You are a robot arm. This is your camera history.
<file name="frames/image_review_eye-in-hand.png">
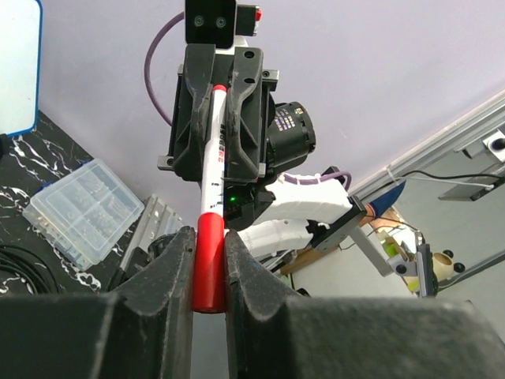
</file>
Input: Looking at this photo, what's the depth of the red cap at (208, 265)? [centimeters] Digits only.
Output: 12.3
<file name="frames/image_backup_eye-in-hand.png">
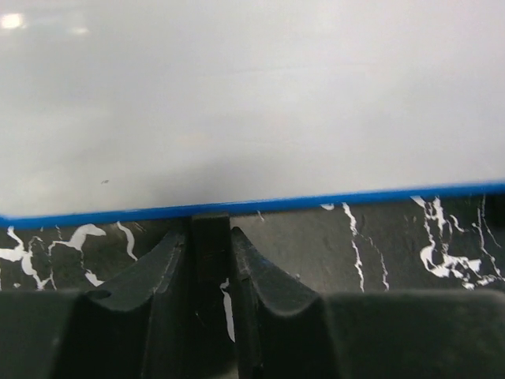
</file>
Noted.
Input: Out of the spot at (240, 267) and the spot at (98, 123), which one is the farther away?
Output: spot at (98, 123)
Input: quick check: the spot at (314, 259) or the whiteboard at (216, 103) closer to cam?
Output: whiteboard at (216, 103)
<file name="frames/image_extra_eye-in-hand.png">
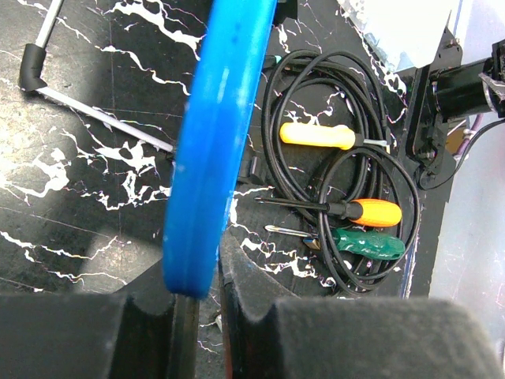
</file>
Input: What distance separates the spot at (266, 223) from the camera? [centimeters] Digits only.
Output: 28.9
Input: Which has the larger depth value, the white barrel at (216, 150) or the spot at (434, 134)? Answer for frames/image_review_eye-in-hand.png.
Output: spot at (434, 134)
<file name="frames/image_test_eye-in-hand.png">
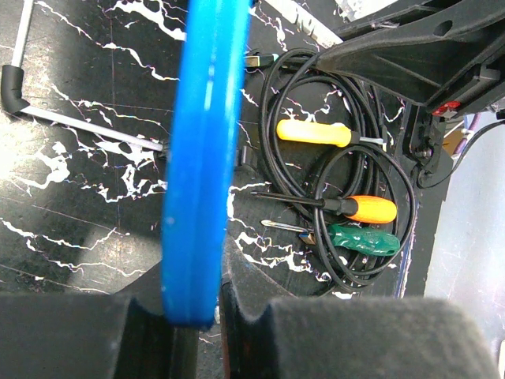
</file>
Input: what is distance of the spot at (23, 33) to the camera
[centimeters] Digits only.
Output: 18.6
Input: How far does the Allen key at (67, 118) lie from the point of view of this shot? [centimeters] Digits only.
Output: 20.0
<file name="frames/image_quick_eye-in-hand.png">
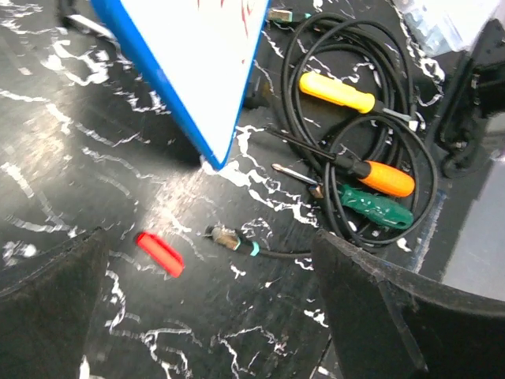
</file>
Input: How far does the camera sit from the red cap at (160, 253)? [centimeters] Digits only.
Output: 25.2
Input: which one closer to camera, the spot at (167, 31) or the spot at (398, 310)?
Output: spot at (398, 310)
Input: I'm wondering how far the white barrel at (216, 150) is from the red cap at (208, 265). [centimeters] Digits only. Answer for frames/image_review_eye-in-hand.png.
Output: 6.4
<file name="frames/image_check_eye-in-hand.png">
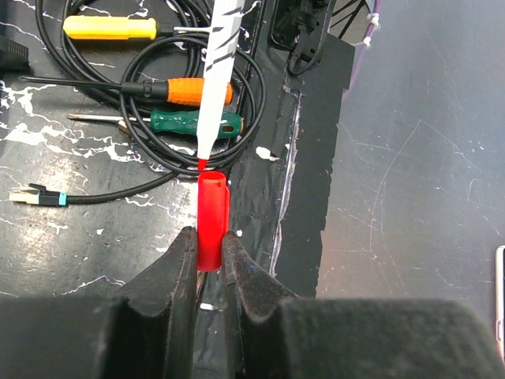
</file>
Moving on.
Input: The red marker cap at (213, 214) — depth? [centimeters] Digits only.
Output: 13.5
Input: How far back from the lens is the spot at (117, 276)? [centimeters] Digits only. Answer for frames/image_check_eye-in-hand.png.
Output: 28.4
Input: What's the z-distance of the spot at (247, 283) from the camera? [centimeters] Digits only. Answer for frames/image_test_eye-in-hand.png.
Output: 8.5
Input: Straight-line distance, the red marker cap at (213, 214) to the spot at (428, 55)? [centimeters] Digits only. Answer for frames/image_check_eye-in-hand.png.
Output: 49.7
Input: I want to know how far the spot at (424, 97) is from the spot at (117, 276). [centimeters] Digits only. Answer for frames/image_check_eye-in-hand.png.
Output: 45.2
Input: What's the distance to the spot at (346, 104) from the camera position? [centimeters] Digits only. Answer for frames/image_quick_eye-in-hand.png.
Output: 33.6
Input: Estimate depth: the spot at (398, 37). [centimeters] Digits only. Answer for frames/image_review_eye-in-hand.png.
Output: 63.0
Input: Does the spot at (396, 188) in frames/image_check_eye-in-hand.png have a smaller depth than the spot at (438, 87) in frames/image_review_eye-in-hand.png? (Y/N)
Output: Y
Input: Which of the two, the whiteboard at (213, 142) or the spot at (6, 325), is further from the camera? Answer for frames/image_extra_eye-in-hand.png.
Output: whiteboard at (213, 142)
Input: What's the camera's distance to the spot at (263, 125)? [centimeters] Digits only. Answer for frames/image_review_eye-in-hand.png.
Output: 26.6
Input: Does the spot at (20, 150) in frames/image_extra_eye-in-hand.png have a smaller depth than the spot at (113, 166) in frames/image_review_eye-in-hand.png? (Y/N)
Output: Y
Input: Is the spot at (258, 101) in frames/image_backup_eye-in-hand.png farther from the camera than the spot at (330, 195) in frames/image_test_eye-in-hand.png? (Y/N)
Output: N
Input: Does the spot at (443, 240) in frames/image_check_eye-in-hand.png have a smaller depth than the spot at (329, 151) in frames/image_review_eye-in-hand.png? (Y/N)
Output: Y
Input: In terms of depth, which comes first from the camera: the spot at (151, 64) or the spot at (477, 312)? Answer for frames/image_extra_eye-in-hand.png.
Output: spot at (151, 64)
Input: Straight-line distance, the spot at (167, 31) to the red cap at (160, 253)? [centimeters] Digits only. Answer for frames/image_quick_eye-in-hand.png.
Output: 17.7
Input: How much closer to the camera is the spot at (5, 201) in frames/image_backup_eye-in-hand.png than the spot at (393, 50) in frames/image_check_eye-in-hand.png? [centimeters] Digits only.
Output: 34.9
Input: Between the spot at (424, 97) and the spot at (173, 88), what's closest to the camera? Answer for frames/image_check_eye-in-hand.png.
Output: spot at (173, 88)
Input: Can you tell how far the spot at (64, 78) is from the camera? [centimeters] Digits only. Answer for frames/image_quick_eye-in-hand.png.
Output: 22.6
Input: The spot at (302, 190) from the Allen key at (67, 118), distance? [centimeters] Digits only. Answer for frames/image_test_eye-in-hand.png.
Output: 19.8
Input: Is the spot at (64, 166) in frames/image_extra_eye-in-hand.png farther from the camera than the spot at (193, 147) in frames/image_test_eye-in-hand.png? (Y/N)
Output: Y
